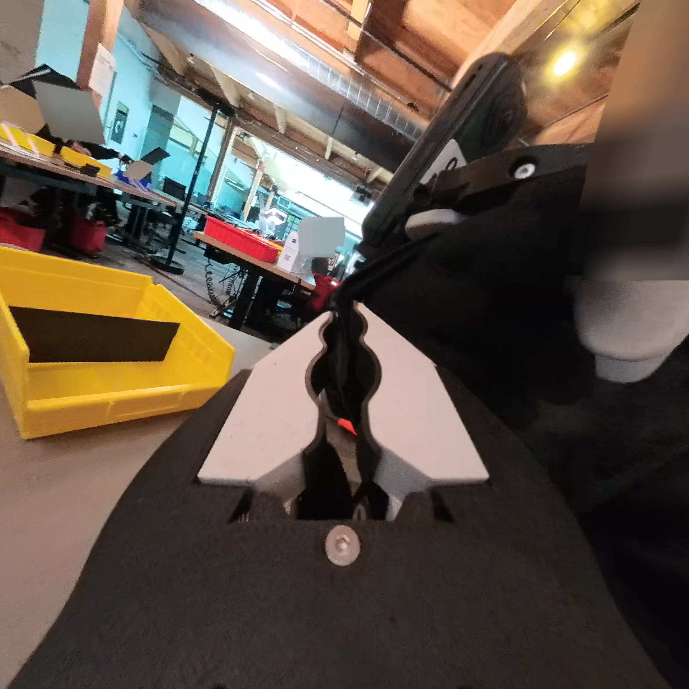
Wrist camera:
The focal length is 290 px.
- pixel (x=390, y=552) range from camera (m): 0.05
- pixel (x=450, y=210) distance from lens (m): 0.13
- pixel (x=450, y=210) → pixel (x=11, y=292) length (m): 0.59
